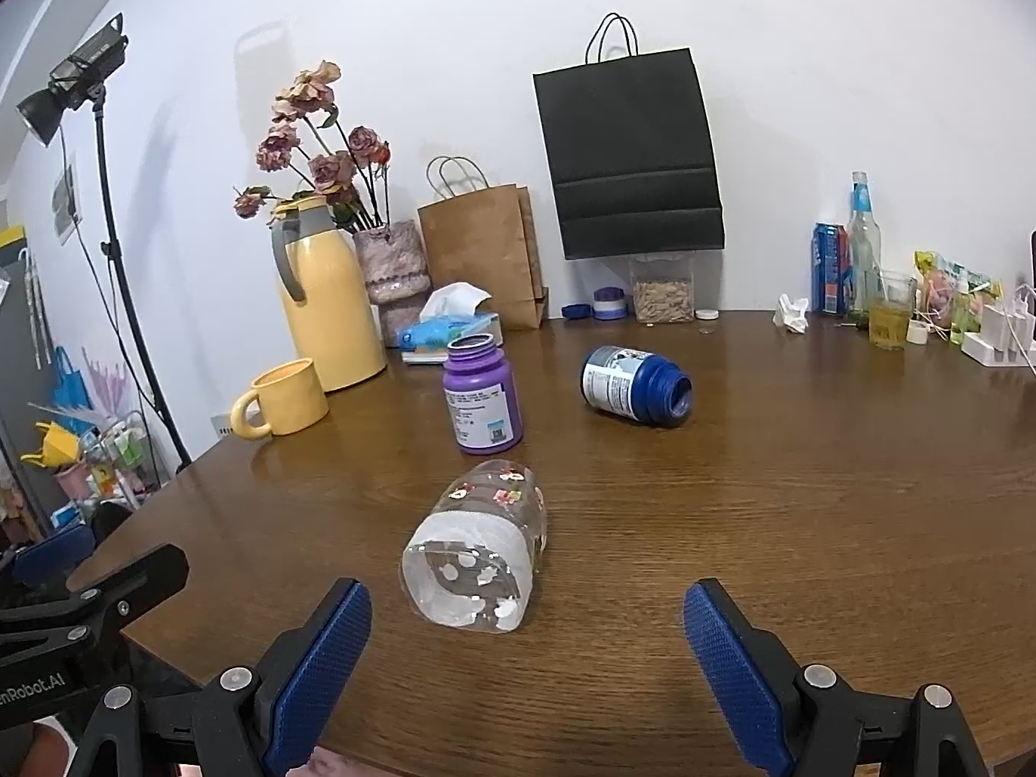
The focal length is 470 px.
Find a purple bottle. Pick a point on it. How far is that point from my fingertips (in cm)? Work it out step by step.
Where the fingertips would meet: at (533, 584), depth: about 12.9 cm
Purple bottle: at (478, 377), depth: about 38.5 cm
Ahead = object depth - fingertip depth = 38.5 - 12.9 = 25.6 cm
Right of the fingertips: about -4.4 cm
Down from the fingertips: about -10.2 cm
Distance = sqrt(ahead^2 + right^2 + down^2) = sqrt(25.6^2 + (-4.4)^2 + (-10.2)^2) = 27.9 cm
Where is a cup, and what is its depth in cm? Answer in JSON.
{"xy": [289, 395], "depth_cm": 54.0}
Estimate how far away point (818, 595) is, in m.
0.216
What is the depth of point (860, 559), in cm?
22.9
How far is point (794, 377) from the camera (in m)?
0.467
